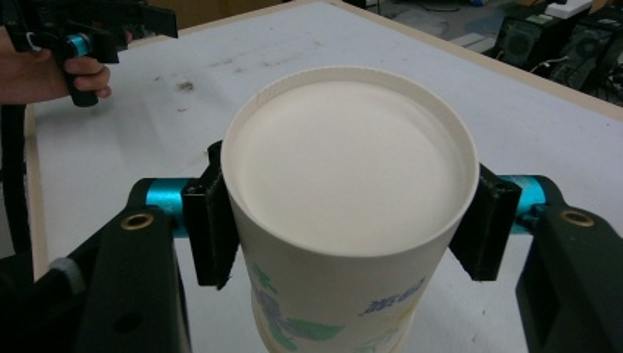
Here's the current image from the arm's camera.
(1) Quick one: the point at (485, 44) or the point at (185, 109), which is farther out from the camera?
Solution: point at (485, 44)
(2) What depth does the camera see the point at (284, 196) at in cm?
Solution: 7.8
(3) I want to know how far the point at (65, 133) is from the point at (485, 44). I need it in cm.
Solution: 178.6
(4) Depth of the point at (138, 222) from the viewer in cm?
Solution: 7.1
(5) Is the point at (65, 133) at a shallower depth than the point at (169, 249)? Return a boolean.
Solution: False
(6) Could you estimate how far the point at (155, 94) is from the camera in cm?
Solution: 39.7
